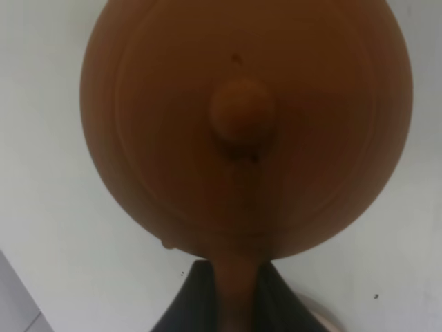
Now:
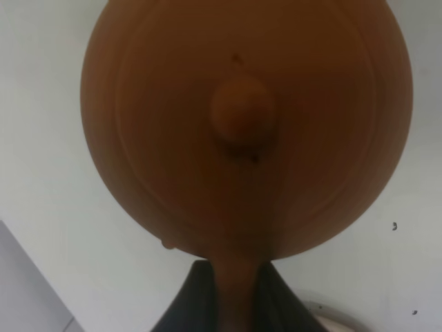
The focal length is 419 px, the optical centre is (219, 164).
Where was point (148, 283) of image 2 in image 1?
[118, 268]
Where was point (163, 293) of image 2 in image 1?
[133, 279]
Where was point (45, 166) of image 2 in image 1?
[21, 143]
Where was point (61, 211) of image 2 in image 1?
[34, 191]
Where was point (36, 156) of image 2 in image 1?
[11, 132]
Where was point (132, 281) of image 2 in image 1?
[102, 267]
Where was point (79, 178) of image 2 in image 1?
[55, 156]
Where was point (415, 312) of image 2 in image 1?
[376, 296]
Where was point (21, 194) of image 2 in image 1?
out of view
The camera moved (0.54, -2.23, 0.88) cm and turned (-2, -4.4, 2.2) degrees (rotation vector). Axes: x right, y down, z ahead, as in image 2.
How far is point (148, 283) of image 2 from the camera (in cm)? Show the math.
Same point in image 1: (118, 268)
Lens distortion: small
Without the rotation = (118, 268) rotated by (2, 4.4, -2.2) degrees = (156, 254)
Parallax in y = 254 - 283 = -29 px
Pixels from centre = 254 - 164 = 90 px
Depth = (focal length * move down - pixels from centre * move ahead) / parallax = (419 * (-2.23) - 90 * 0.88) / (-29) = (-934.37 - 79.2) / (-29) = -1013.57 / (-29) = 35.0 cm
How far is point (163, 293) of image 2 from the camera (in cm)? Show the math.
Same point in image 1: (133, 279)
Lens distortion: small
Without the rotation = (133, 279) rotated by (2, 4.4, -2.2) degrees = (171, 265)
Parallax in y = 265 - 293 = -28 px
Pixels from centre = 265 - 164 = 101 px
Depth = (focal length * move down - pixels from centre * move ahead) / parallax = (419 * (-2.23) - 101 * 0.88) / (-28) = (-934.37 - 88.88) / (-28) = -1023.25 / (-28) = 36.5 cm
